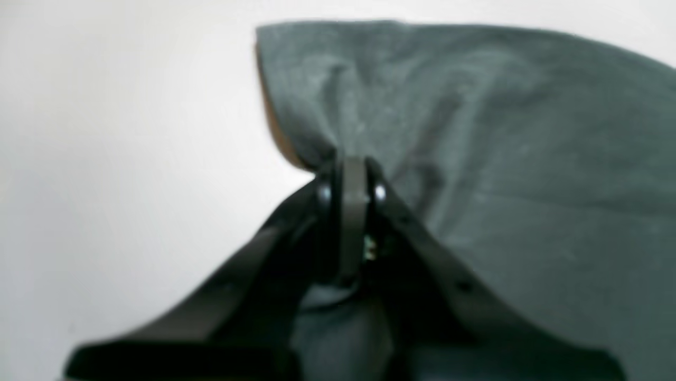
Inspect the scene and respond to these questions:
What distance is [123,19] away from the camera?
14.8 centimetres

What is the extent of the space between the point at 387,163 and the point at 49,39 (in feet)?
0.61

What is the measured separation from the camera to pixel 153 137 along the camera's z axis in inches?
5.40

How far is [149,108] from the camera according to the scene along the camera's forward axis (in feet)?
0.46

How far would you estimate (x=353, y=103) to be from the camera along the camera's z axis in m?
0.14

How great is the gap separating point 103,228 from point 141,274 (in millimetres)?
28

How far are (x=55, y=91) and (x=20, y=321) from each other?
0.11 metres

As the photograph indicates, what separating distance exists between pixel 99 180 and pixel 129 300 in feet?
0.19

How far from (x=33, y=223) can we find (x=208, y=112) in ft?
0.30

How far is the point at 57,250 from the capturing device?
0.413 feet

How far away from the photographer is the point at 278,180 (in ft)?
0.45

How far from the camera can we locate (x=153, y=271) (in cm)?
12.6

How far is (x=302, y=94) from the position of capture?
0.14 meters

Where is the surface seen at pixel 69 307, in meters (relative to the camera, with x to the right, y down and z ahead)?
(-0.118, 0.049, 0.122)

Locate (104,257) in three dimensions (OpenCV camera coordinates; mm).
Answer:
(-106, 29, 126)

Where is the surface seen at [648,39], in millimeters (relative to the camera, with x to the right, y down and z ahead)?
(171, -86, 156)

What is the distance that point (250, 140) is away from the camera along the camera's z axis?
5.47 inches

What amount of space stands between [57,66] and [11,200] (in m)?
0.07
